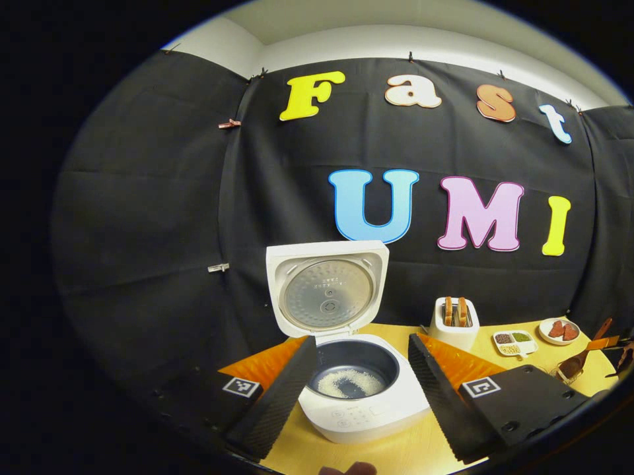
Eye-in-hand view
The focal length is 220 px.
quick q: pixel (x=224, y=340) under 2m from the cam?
yes

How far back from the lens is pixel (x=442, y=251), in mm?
656mm

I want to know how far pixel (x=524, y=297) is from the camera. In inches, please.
20.4in

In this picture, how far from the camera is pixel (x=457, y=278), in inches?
25.2in

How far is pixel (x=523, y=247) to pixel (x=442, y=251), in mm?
359mm

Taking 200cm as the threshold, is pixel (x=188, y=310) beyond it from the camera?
no

